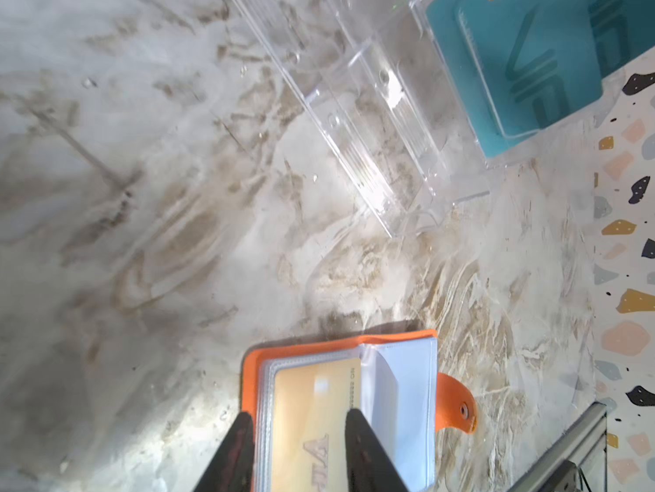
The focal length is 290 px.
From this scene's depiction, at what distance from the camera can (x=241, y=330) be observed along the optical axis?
13.4cm

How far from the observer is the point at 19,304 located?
0.280 feet

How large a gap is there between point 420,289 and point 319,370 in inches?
4.27

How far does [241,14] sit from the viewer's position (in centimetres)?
14.1

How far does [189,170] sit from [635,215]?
2.401 ft

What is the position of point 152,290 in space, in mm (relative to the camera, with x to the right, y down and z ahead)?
(-70, 17, 111)

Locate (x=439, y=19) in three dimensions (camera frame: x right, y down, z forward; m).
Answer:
(0.053, -0.102, 0.154)

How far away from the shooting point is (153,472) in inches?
4.23

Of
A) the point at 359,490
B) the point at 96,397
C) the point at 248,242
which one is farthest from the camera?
the point at 248,242

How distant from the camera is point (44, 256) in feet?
0.296

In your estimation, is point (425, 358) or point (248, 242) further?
point (425, 358)

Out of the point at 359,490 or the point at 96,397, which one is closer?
the point at 359,490

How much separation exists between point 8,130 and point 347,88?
0.158 meters

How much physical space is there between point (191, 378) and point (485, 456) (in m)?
0.295

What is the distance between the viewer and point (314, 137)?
0.166 metres

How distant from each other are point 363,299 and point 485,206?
7.01 inches

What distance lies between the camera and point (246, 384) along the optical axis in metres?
0.132

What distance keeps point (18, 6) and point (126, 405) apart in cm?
13.2

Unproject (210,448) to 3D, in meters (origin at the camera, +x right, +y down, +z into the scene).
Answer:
(-0.052, 0.084, 0.122)

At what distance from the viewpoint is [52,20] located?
0.095 metres

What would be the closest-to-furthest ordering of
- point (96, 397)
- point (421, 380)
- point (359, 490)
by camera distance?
point (359, 490) < point (96, 397) < point (421, 380)

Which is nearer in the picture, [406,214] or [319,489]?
[319,489]

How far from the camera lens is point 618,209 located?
1.901 feet
